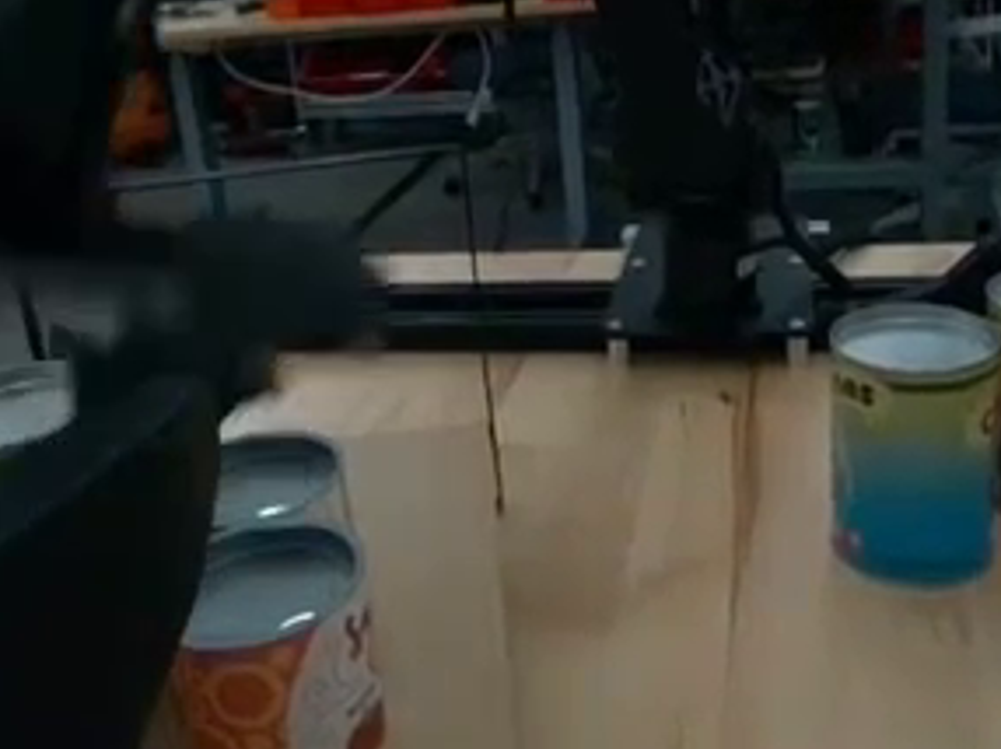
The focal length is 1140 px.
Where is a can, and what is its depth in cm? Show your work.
Location: (915, 351)
Opposite edges: (917, 306), (917, 582)
Span in the image = 582 - 306 = 276 px
Actual span ~ 11.3 cm
Distance = focal length * actual span / span in the image = 1140 * 11.3 / 276 = 46.7 cm
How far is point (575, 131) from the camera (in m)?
3.166
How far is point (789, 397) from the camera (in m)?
0.636
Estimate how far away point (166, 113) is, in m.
3.573
